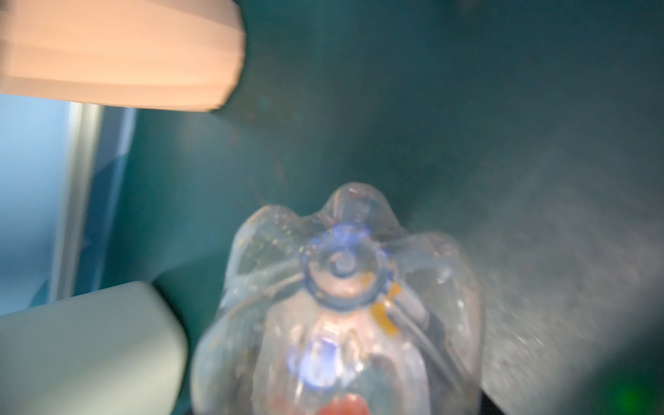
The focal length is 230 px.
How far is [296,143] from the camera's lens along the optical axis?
10.65 inches

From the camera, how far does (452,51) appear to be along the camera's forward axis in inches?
7.34

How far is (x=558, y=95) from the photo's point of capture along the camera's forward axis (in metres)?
0.16

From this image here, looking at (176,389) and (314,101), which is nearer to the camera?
(314,101)

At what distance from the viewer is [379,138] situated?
0.22m

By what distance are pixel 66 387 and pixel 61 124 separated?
1.249 feet

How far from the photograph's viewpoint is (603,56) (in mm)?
144

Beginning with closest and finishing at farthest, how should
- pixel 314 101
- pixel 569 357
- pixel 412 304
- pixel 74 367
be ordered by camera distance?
pixel 412 304 < pixel 569 357 < pixel 314 101 < pixel 74 367

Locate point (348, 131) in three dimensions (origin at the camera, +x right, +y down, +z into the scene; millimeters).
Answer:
(16, -56, 236)

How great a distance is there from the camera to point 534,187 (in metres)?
0.16

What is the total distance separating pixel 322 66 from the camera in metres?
0.25

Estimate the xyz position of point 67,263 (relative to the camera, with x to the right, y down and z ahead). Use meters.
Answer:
(-0.549, 0.143, 0.479)

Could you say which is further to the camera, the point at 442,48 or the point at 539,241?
the point at 442,48

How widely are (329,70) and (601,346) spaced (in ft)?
0.96

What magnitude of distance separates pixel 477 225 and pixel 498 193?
0.090 ft

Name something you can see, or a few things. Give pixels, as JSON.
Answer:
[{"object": "blue-label bottle", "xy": [341, 305]}]

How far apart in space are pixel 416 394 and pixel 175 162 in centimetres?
46.0

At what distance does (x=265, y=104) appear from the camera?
29.3 cm
